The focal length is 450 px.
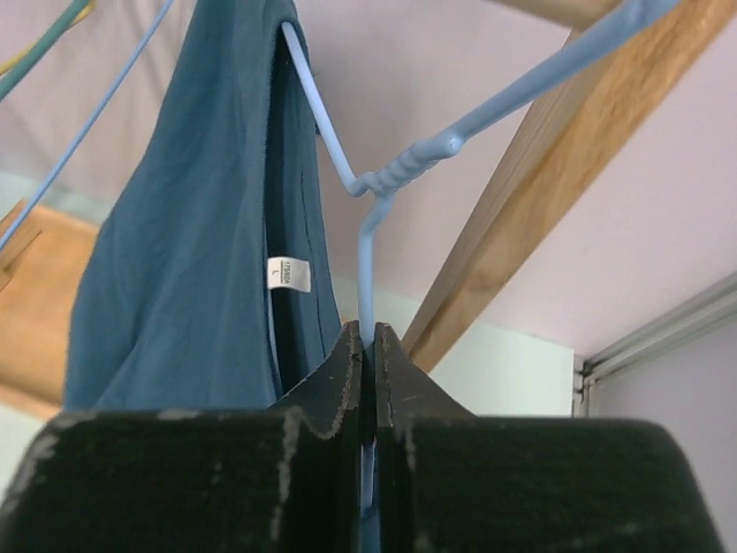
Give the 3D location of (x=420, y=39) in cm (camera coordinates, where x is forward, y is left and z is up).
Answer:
(32.2, -3.4, 17.2)

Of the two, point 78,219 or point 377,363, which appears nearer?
point 377,363

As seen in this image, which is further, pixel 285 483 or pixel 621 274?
pixel 621 274

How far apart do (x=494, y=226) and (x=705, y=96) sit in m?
0.31

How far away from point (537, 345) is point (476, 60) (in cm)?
49.2

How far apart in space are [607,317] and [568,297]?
68 mm

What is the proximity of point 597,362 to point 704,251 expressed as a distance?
0.949 feet

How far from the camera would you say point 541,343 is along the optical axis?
2.300 ft

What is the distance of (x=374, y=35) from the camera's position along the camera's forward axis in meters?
0.33

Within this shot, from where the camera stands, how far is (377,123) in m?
0.40

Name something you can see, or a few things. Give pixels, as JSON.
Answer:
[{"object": "thin pale-blue wire hanger", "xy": [364, 259]}]

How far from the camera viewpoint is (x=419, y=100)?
36.5 centimetres

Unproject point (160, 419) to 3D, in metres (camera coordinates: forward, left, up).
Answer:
(0.034, 0.016, -0.011)

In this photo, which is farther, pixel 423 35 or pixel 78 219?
pixel 78 219

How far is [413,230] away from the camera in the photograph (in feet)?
1.70

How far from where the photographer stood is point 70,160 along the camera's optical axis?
58.8cm

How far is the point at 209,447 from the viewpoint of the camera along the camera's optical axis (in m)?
0.03

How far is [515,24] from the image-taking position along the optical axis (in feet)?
0.98
